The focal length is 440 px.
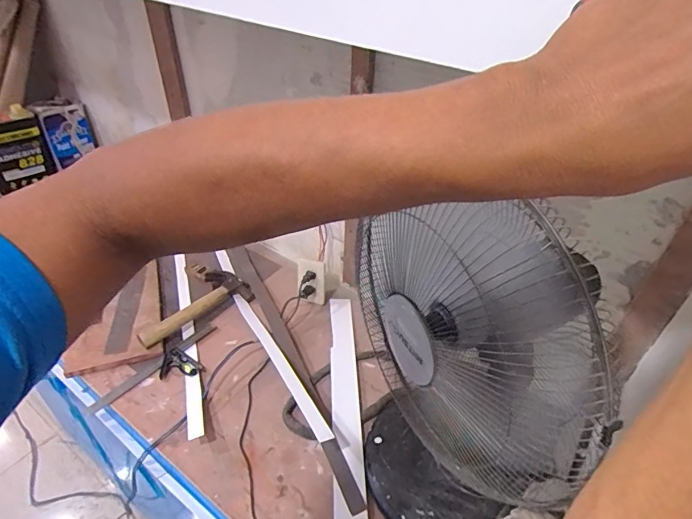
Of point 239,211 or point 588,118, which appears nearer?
point 588,118

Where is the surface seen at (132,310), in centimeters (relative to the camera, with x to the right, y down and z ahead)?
(-51.2, 12.2, 105.8)

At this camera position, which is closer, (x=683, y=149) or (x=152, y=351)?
(x=683, y=149)

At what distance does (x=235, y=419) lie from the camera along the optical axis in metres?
0.878

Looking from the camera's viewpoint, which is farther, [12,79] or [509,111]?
[12,79]

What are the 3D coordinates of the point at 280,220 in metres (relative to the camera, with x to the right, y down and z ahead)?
(-0.037, -0.022, 0.249)

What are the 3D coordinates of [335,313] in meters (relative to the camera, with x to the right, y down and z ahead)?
(-0.027, 0.139, 1.128)

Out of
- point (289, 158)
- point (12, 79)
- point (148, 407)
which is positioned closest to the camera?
point (289, 158)

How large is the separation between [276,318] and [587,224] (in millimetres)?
705

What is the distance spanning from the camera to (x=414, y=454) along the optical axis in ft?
2.560

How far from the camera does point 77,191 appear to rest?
0.255 m

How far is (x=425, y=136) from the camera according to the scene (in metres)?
0.196

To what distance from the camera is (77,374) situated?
0.944m

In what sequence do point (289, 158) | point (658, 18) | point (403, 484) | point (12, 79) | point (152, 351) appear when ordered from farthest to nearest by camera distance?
point (12, 79) > point (152, 351) > point (403, 484) > point (289, 158) > point (658, 18)

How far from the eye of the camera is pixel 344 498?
29.97 inches

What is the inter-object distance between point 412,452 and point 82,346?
29.28 inches

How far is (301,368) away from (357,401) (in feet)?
0.496

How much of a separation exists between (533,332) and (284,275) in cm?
77.9

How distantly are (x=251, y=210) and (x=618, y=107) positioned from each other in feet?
0.568

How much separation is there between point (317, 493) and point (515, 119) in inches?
30.03

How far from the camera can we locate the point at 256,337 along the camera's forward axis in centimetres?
103.6

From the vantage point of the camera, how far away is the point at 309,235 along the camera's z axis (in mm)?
1263

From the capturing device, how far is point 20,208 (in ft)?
0.808
